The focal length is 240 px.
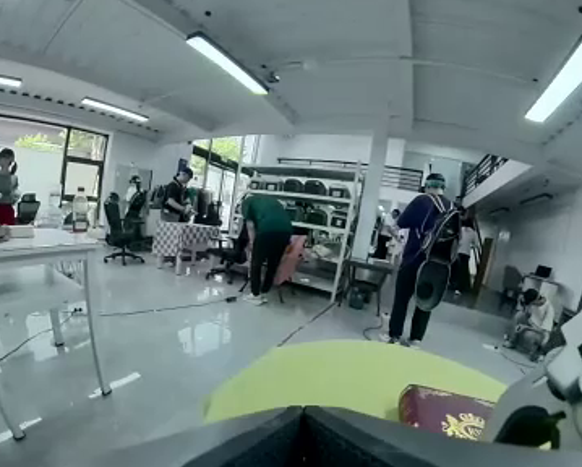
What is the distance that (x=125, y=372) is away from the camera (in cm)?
112.9

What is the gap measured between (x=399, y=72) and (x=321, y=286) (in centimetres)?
280.7

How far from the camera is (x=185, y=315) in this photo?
6.759 ft

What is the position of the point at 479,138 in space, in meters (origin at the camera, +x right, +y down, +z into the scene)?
(2.624, -1.480, 2.971)

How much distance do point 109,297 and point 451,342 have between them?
372.3cm

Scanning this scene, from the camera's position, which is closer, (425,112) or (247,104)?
(425,112)

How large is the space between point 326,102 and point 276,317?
3050 millimetres

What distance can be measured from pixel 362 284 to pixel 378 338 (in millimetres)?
1121

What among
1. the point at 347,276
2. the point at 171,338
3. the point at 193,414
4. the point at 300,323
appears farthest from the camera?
the point at 347,276

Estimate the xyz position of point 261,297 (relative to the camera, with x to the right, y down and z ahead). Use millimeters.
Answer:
(-349, 744, 2782)

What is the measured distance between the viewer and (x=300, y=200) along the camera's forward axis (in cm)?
372.0

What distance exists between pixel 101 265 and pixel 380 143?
4.537 m

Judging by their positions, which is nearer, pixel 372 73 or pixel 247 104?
pixel 372 73

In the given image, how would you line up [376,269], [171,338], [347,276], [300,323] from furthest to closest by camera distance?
[347,276], [376,269], [300,323], [171,338]

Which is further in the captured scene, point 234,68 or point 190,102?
point 190,102

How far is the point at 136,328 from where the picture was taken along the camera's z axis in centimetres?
165.3

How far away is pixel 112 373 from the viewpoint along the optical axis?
1079 mm

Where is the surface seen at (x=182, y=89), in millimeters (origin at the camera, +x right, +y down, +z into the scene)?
(-1568, -2163, 3340)

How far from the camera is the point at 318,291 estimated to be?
364.6 centimetres

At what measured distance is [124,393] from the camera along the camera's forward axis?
959 mm

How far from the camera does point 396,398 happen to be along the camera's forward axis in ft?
0.991

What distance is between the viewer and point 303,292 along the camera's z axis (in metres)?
3.453

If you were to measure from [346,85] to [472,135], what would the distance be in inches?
75.11
